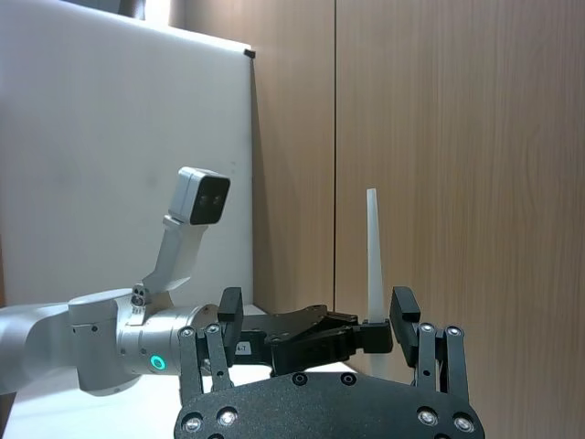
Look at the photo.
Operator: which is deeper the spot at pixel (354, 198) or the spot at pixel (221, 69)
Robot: spot at pixel (221, 69)
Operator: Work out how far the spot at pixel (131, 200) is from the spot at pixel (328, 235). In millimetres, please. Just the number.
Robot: 452
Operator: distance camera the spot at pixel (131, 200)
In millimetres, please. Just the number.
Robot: 801
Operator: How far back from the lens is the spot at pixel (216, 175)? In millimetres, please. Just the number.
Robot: 286
